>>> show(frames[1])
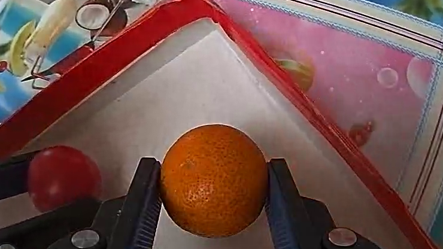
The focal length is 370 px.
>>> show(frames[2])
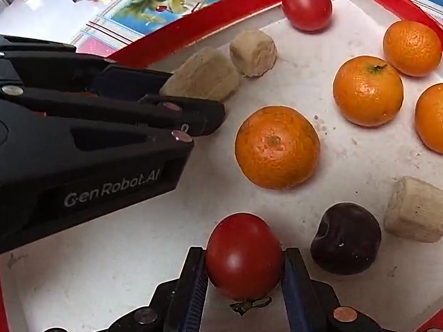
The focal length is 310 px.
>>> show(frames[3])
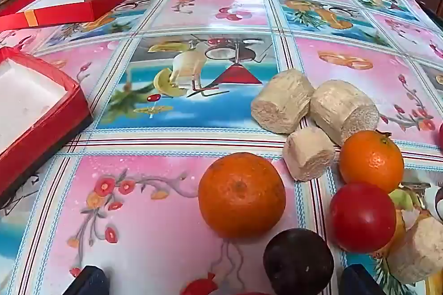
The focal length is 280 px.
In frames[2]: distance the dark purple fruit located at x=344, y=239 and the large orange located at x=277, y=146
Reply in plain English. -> Taking depth into account, the dark purple fruit located at x=344, y=239 and the large orange located at x=277, y=146 are 4.4 cm apart.
